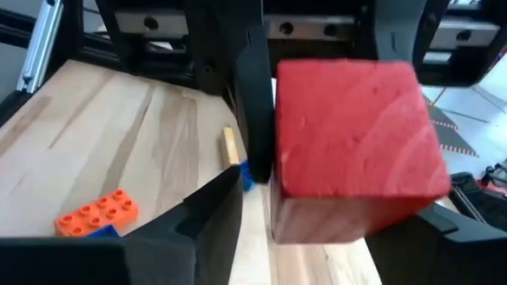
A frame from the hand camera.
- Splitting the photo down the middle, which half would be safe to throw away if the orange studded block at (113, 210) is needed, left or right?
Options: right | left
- right
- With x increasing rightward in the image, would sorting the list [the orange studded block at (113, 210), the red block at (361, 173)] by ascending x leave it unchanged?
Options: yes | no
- yes
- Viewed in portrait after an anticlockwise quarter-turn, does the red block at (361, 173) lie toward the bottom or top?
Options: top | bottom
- top
